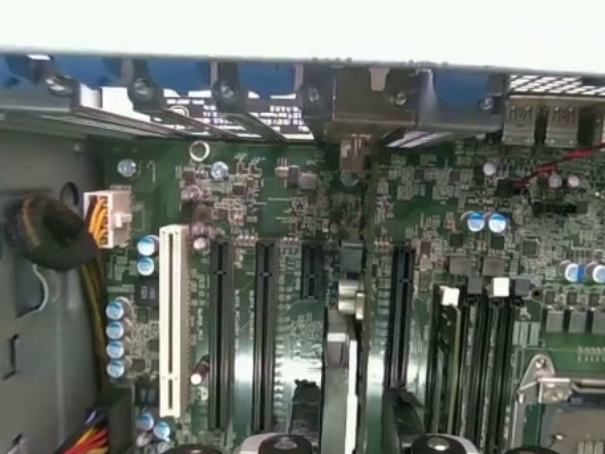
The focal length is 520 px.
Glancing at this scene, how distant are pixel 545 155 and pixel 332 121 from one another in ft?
0.453

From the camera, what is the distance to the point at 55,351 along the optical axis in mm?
217

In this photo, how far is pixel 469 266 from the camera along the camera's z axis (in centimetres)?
23.0

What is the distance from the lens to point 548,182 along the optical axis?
0.218 m

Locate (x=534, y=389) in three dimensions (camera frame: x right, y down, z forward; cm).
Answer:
(10.8, 7.6, 23.6)

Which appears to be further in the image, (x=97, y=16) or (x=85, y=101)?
(x=85, y=101)

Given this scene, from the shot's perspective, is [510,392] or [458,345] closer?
[458,345]

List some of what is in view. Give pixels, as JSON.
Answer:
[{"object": "gpu", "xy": [341, 396]}]

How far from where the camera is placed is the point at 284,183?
9.27 inches

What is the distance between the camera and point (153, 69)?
0.114 meters

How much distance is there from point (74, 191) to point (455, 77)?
17.8 centimetres

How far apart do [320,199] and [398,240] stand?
0.131ft

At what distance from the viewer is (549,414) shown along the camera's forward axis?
0.236 m

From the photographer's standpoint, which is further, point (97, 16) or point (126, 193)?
point (126, 193)

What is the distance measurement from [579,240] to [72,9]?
0.220 metres

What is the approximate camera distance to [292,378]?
243 millimetres

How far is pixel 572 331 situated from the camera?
22.8 cm

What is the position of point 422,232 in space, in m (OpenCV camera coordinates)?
(0.054, 0.003, 0.233)
